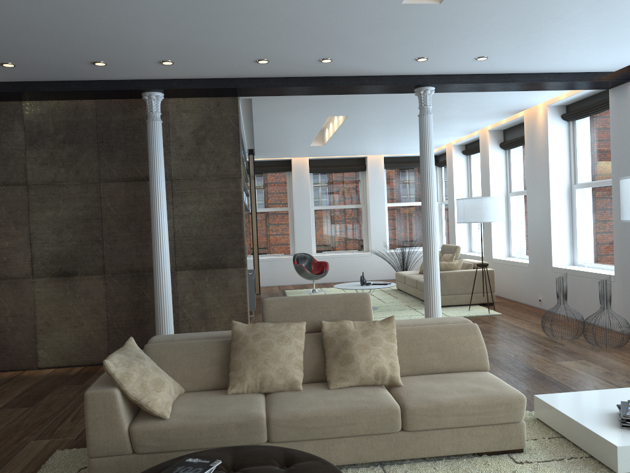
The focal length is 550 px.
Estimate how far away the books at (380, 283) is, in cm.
895.2
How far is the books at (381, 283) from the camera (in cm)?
897.4
